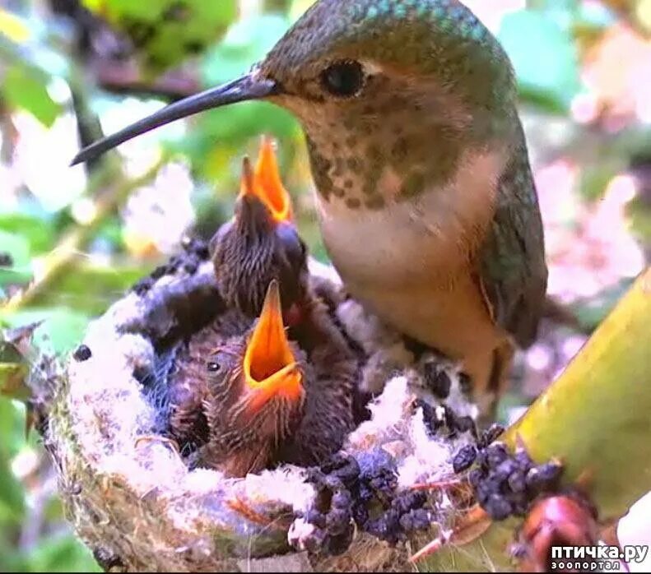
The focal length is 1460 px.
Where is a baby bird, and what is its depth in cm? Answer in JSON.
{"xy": [264, 391], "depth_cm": 12.2}
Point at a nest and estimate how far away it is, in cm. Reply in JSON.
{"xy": [268, 503], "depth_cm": 10.8}
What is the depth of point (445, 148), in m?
0.129
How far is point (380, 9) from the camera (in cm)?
12.3
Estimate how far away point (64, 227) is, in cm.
16.8
